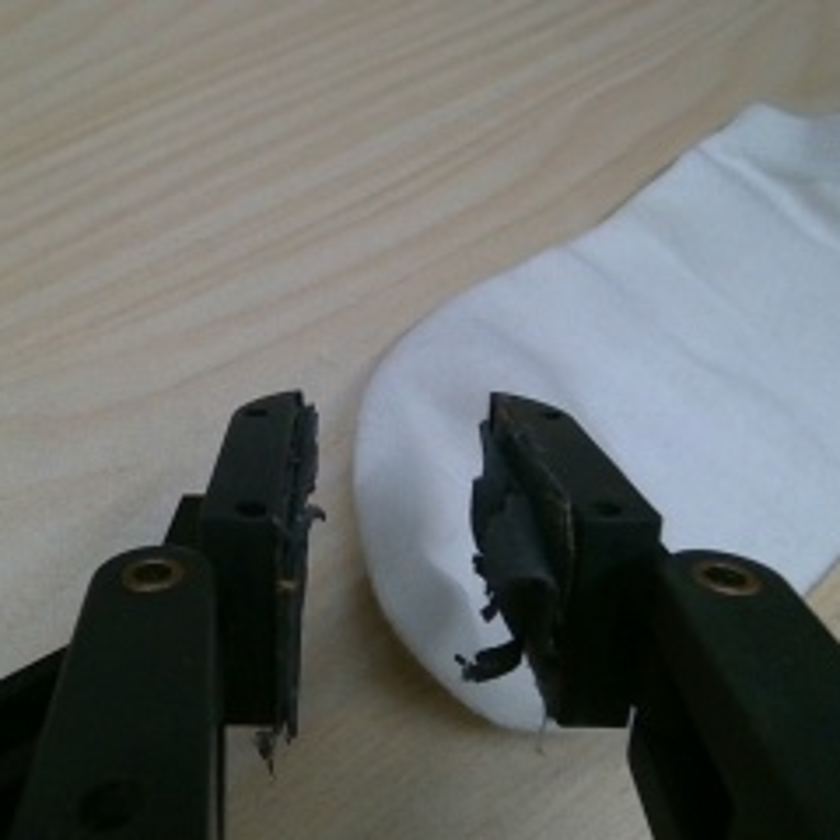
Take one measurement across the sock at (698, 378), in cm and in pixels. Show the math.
Physical size ≈ 8.5 cm
Opposite edges: (602, 228), (824, 572)
Apparent size = √((824 - 602)² + (572 - 228)²) = 409 px
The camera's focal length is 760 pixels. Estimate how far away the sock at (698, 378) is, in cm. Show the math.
Distance = focal length × physical size / apparent size = 760 × 8.5 / 409 = 15.8 cm
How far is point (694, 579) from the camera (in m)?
0.069
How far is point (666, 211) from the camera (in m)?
0.180
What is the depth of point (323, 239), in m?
0.165
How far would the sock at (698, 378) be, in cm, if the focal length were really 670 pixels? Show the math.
Distance = focal length × physical size / apparent size = 670 × 8.5 / 409 = 13.9 cm
